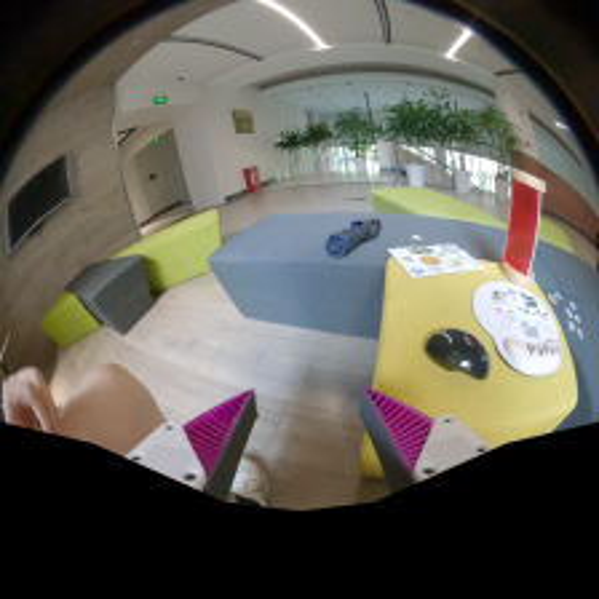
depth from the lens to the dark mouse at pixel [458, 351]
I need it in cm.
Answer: Around 23.1 cm
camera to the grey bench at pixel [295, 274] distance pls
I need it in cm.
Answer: Around 73.5 cm
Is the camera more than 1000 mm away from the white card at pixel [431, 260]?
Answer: No
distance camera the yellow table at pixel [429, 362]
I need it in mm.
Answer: Around 269 mm
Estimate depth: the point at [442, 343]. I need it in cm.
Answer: Around 25.2 cm
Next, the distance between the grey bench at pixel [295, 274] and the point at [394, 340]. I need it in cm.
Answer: Around 46.7 cm
